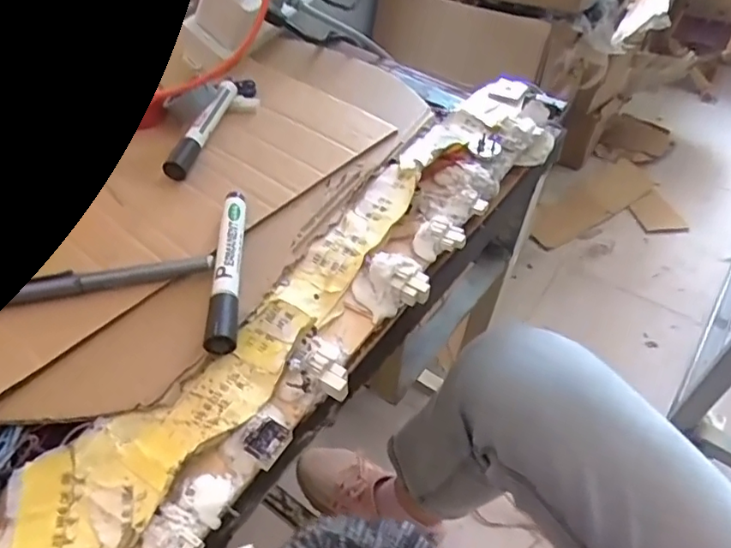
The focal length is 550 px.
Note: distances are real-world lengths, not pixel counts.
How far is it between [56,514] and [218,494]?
0.077 meters

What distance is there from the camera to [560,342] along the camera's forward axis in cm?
43.5

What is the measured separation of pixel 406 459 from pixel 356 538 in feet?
1.118

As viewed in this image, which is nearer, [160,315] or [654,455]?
[160,315]

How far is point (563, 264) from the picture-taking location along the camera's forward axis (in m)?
1.518

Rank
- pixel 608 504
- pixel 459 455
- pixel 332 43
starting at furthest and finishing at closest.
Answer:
pixel 332 43 > pixel 459 455 > pixel 608 504

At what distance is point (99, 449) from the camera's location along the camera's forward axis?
285mm

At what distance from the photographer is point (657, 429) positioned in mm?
408

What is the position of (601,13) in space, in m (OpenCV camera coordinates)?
(0.500, -0.554, 1.161)

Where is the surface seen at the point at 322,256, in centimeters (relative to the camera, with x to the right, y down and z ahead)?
(-3.0, -1.2, 38.0)

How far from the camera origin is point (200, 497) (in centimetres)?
27.2

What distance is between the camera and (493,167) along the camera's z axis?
17.13 inches

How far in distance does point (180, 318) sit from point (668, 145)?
1.946m

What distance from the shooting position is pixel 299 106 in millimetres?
500

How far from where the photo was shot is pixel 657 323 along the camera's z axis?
1360mm

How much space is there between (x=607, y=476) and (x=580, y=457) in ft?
0.072

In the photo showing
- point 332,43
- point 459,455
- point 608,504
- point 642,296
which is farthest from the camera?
point 642,296

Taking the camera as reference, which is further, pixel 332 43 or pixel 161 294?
pixel 332 43

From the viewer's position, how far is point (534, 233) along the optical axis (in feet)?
5.001

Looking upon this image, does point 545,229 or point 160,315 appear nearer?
point 160,315

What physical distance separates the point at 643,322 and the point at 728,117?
4.993 feet

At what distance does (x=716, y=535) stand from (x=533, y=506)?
0.410 ft

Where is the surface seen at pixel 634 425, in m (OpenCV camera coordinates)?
(0.198, 0.112, 0.402)
